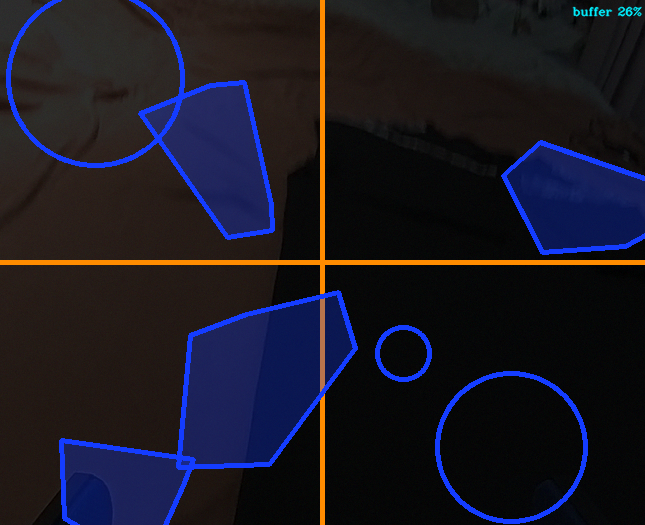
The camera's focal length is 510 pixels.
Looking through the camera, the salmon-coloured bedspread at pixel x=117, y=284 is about 30.1 centimeters away.
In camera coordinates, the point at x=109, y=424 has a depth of 21.8 centimeters.
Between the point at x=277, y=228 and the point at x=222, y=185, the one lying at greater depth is the point at x=222, y=185.
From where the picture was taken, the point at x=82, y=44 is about 69.0 centimeters away.
